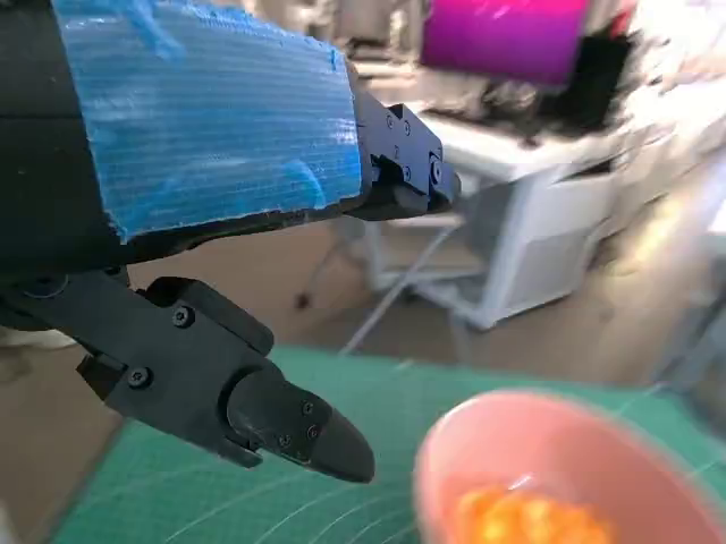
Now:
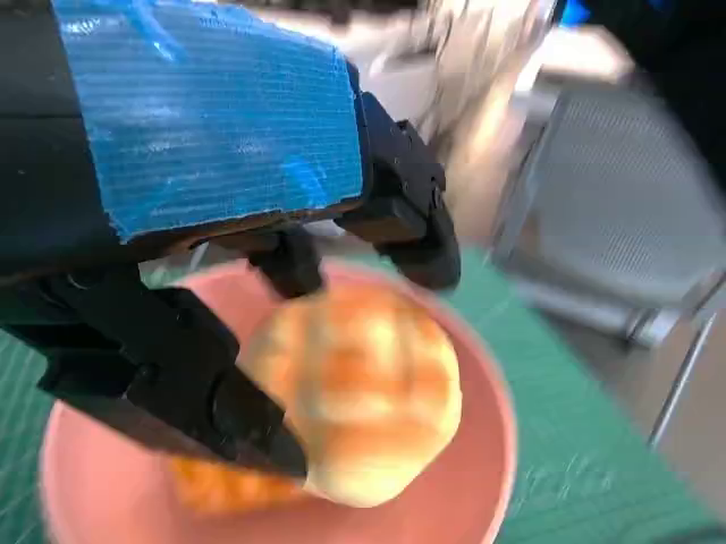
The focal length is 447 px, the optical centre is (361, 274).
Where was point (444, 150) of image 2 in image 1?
[603, 258]
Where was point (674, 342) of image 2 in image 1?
out of view
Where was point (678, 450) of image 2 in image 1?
out of view
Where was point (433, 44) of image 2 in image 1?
[615, 161]
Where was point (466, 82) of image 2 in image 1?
[641, 190]
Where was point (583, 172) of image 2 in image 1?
out of view
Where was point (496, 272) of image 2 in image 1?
[698, 429]
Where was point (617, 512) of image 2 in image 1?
out of view
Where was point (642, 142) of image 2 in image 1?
out of view
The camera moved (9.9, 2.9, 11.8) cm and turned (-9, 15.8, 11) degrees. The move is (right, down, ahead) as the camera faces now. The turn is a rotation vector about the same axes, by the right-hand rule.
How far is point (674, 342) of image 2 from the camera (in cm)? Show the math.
In image 1: out of view, so can't triangulate
Estimated depth ≈ 149.4 cm
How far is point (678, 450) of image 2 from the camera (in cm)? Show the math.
In image 1: out of view, so can't triangulate
Estimated depth ≈ 114.6 cm
